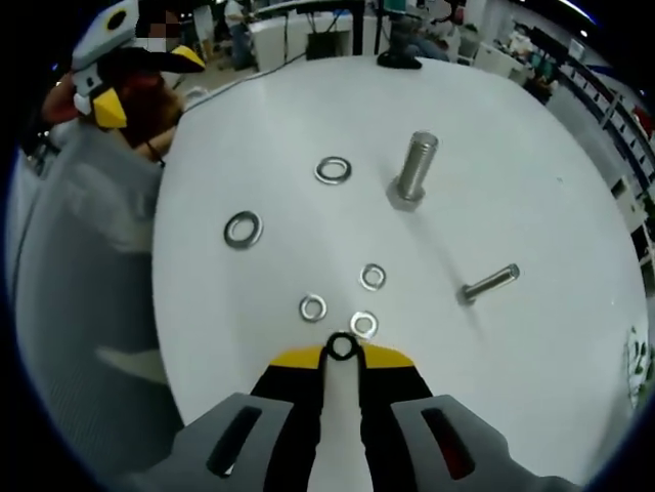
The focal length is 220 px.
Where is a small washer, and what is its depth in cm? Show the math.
Position in the image: (331, 179)
Edges: (315, 170), (351, 170)
Size in the image = 351 - 315 = 36 px
Physical size ≈ 3.4 cm
Distance from the camera = focal length * physical size / size in the image = 220 * 3.4 / 36 = 20.8 cm
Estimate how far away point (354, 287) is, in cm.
15.2
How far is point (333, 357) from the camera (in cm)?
13.2
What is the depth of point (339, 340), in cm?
13.7
